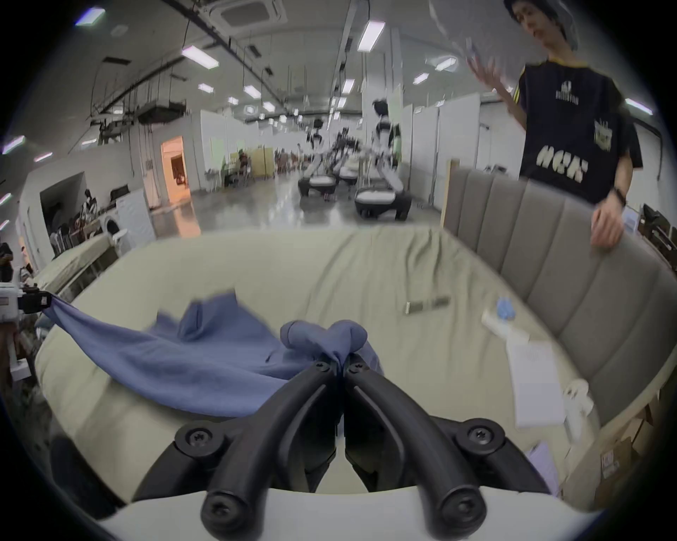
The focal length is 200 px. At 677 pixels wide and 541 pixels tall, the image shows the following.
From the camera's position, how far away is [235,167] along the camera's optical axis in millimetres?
5842

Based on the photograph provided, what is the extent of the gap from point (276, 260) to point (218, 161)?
7.731 metres

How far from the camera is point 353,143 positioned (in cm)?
193.5

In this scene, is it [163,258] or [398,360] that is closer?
[398,360]

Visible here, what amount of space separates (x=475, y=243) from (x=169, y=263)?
4.247 feet

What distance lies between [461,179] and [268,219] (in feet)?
8.423

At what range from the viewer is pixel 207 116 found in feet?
14.726

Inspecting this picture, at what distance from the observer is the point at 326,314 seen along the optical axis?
0.452 metres

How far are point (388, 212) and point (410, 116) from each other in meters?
2.620

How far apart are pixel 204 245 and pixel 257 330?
67.5cm

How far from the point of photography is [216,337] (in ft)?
1.165

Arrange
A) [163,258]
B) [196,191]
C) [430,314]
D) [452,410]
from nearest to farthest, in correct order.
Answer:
[452,410] < [430,314] < [163,258] < [196,191]

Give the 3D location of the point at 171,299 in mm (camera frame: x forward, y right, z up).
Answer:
(474, -514, -89)

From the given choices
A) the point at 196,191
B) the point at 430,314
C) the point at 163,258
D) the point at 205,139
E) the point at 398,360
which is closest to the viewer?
the point at 398,360

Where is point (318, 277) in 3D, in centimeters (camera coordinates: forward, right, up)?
(58.1, -5.8, -1.8)

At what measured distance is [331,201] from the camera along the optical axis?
3381mm

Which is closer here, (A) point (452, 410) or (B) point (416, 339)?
(A) point (452, 410)

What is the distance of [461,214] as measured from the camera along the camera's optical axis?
777 millimetres

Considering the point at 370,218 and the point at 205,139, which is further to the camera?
the point at 205,139

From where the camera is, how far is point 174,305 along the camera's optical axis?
45.5 centimetres

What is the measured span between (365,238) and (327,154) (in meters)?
3.315

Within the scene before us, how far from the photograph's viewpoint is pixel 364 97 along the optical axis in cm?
416.4

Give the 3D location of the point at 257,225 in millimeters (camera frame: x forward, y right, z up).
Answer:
(2549, -1095, 621)
